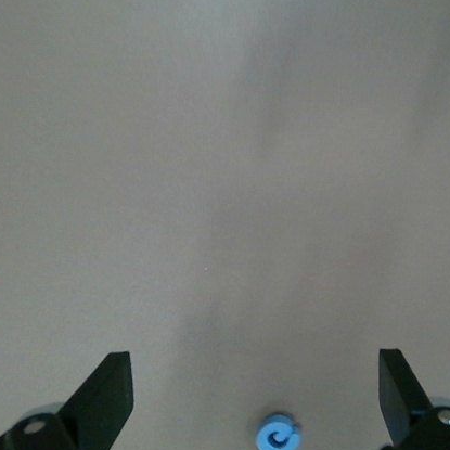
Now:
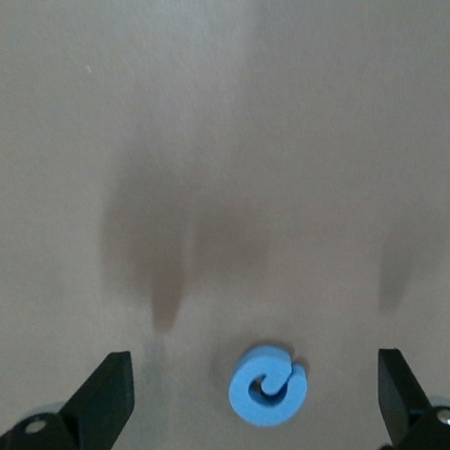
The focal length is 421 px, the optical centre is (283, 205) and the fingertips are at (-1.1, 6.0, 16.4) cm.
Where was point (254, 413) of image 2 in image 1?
out of view
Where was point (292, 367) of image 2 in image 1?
[292, 427]
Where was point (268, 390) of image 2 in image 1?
[278, 439]
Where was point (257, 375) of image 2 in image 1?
[271, 432]
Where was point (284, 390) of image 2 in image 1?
[288, 439]
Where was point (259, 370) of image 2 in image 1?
[272, 429]
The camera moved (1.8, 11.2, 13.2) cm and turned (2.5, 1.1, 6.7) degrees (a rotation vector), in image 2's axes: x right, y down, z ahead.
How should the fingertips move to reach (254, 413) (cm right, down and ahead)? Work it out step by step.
Same point in image 1: out of view, so can't triangulate
Depth by eye ≈ 17.3 cm
Right of the camera = (x - centre x) · depth / focal length = (254 - 283) · 17.3 / 421 = -1.2 cm
Down from the camera = (y - centre y) · depth / focal length = (413 - 205) · 17.3 / 421 = 8.5 cm
From the fingertips = (right, down, depth) - fingertips = (-1.2, 8.5, 17.3) - (-1.1, 6.0, 16.4) = (-0.1, 2.5, 0.9) cm
Between the fingers? no
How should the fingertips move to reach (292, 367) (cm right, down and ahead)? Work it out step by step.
Same point in image 1: (292, 427)
Lens distortion: small
With the camera's turn undone = (292, 427) rotated by (-2.5, -1.1, -6.7) degrees = (312, 449)
Disparity in y = 449 - 367 = 82 px
Pixels from centre = 449 - 205 = 244 px
Depth = (focal length · move down - pixels from centre · move ahead) / disparity = (421 · 11.2 - 244 · 13.2) / 82 = (4715.2 - 3220.8) / 82 = 1494.4 / 82 = 18.2 cm
Right of the camera = (x - centre x) · depth / focal length = (292 - 283) · 18.2 / 421 = 0.4 cm
Down from the camera = (y - centre y) · depth / focal length = (367 - 205) · 18.2 / 421 = 7.0 cm
From the fingertips = (right, down, depth) - fingertips = (0.4, 7.0, 18.2) - (-1.1, 6.0, 16.4) = (1.5, 1.0, 1.8) cm
Between the fingers? no
